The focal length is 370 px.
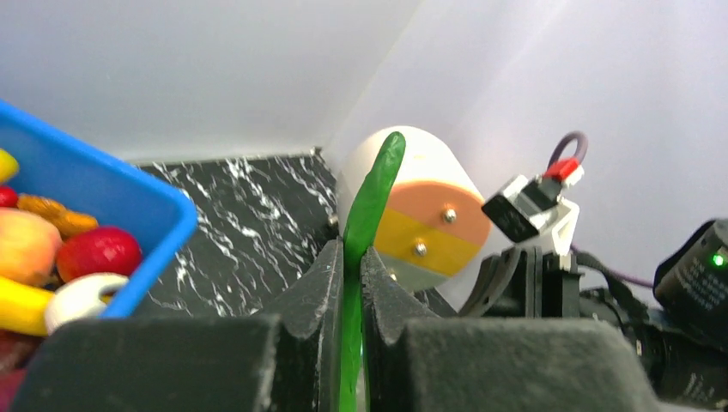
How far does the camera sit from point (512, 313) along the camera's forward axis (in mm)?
221

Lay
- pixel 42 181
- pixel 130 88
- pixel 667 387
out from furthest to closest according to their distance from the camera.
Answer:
pixel 130 88 > pixel 42 181 > pixel 667 387

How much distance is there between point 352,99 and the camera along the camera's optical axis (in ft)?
2.912

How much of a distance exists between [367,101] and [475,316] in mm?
739

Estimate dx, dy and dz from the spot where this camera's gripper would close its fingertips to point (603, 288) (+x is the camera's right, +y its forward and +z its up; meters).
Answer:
(0.157, 0.082, -0.031)

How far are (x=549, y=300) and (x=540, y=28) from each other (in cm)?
60.8

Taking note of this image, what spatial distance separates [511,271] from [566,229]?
0.053 meters

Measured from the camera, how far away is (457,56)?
0.745 metres

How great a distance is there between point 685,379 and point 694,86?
53.0cm

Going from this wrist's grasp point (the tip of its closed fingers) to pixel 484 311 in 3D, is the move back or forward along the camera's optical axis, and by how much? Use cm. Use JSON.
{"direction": "forward", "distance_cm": 7.0}

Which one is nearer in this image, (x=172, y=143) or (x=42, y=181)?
(x=42, y=181)

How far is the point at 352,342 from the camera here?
0.411ft

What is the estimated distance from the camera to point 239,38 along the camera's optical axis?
1.860 feet

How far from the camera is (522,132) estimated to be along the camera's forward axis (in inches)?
27.21

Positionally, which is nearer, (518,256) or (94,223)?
(518,256)

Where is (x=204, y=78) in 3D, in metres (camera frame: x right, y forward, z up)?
(-0.239, 0.577, 0.205)

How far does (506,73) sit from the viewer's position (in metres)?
0.693

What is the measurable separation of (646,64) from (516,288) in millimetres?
565

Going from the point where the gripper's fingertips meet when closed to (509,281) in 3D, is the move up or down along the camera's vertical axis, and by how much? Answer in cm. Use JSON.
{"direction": "down", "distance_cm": 2.5}

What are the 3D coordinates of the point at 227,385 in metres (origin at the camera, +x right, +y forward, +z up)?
(-0.011, 0.032, -0.015)

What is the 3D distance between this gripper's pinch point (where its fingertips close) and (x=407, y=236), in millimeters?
433

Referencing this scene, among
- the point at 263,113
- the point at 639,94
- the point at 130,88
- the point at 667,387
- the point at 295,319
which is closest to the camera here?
the point at 295,319

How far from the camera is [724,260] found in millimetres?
186

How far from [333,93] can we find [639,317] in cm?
71.7

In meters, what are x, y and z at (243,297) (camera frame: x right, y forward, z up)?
(-0.156, 0.508, -0.121)

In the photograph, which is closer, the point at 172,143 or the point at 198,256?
the point at 198,256

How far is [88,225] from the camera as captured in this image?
0.401 meters
